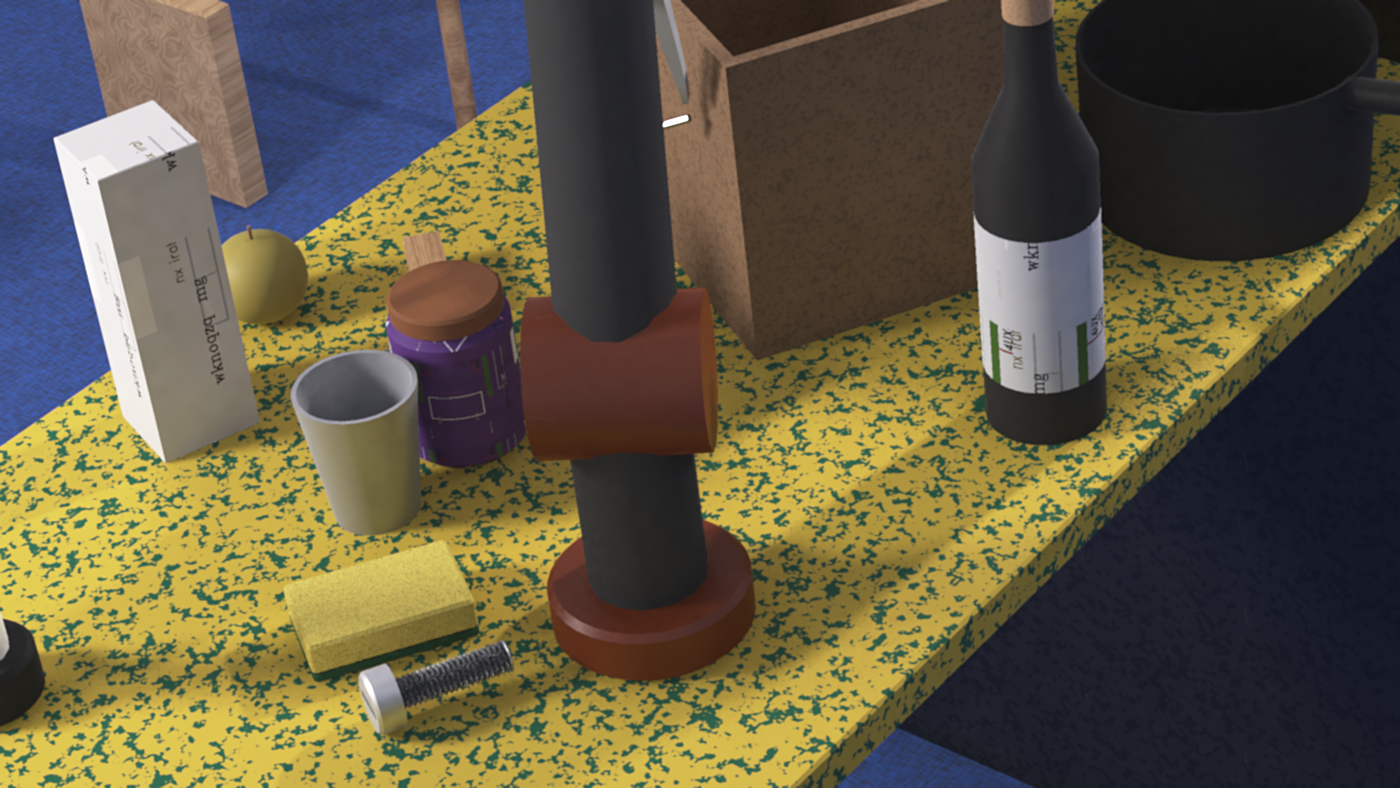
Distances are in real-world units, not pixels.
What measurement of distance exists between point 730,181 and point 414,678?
0.402 m

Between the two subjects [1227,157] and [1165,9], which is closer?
[1227,157]

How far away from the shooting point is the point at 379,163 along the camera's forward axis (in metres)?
4.097

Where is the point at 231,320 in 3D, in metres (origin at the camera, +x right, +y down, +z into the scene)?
(-0.298, -0.047, 2.074)

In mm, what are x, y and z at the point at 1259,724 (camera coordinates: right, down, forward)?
(482, 285, 2811)

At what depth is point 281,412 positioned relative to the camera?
213.2cm

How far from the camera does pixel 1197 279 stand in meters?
2.152

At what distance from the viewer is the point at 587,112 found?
1.742 m

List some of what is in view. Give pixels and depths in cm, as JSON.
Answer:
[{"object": "jar", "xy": [459, 361], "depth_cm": 200.8}, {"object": "pot", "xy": [1232, 157], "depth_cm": 211.5}]

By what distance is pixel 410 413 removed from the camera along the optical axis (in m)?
1.975

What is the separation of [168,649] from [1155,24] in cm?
82.3

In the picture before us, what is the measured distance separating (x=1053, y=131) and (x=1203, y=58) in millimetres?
422

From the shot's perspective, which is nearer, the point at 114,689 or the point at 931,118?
the point at 114,689

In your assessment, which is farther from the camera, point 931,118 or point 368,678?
point 931,118

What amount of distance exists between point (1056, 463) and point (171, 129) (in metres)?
0.583

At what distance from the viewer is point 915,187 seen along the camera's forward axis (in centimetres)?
210.5

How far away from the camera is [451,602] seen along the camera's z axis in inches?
75.15

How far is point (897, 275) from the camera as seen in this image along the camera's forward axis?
7.009ft
